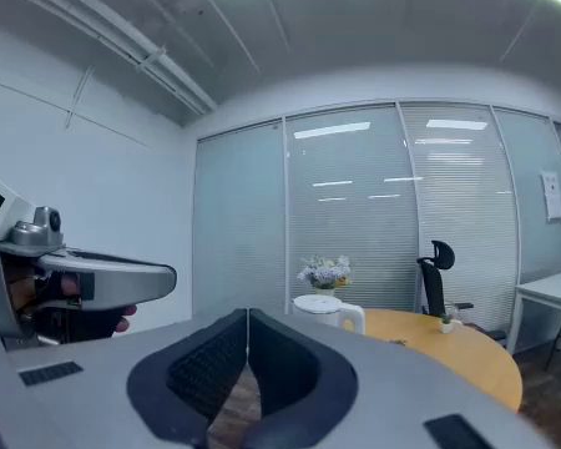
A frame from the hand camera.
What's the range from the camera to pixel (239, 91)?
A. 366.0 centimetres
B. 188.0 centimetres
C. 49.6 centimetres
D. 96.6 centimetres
B
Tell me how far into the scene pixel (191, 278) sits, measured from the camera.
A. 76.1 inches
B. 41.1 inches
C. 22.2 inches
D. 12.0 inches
A
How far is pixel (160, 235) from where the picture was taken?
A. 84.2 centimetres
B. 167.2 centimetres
B
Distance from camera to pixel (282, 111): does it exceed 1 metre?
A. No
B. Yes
B
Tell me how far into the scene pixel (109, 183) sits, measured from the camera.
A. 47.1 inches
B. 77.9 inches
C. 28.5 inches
A
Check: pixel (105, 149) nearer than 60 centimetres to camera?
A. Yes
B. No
B
